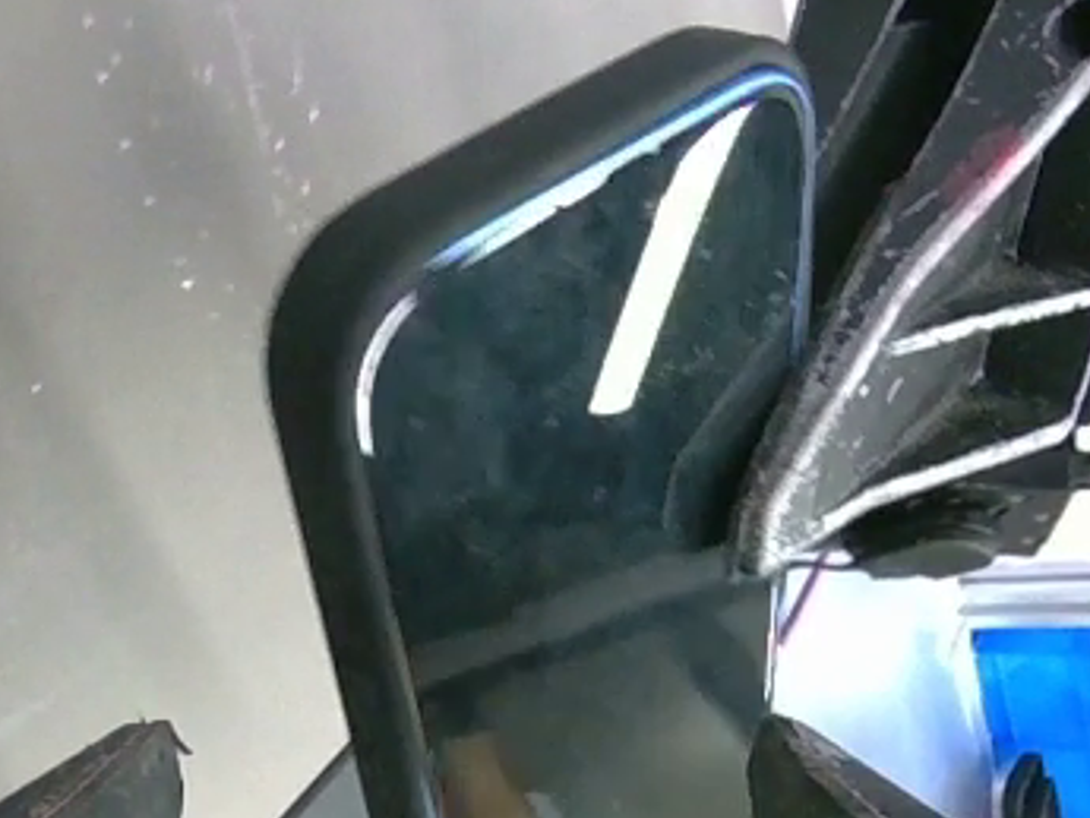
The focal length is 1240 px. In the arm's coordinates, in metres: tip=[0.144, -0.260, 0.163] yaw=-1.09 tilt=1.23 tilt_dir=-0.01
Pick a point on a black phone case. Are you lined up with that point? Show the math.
Black phone case: pixel (368, 257)
Spot straight below the gripper: (460, 751)
Offset right in the image ~ -0.047 m
Offset up in the image ~ 0.040 m
Image right, in the arm's axes = (cos(yaw), sin(yaw)) = (cos(-1.09), sin(-1.09)) = (0.462, -0.887)
Image up, in the arm's axes = (-sin(yaw), cos(yaw)) = (0.887, 0.462)
Move = offset right * image right + offset up * image up = -0.047 * (0.462, -0.887) + 0.040 * (0.887, 0.462) = (0.014, 0.060) m
Target = tip + move = (0.144, -0.260) + (0.014, 0.060) = (0.158, -0.200) m
Distance to move = sqrt(0.014**2 + 0.060**2) = 0.062 m
Lined up (within 0.02 m)? 0.062 >= 0.02, so no
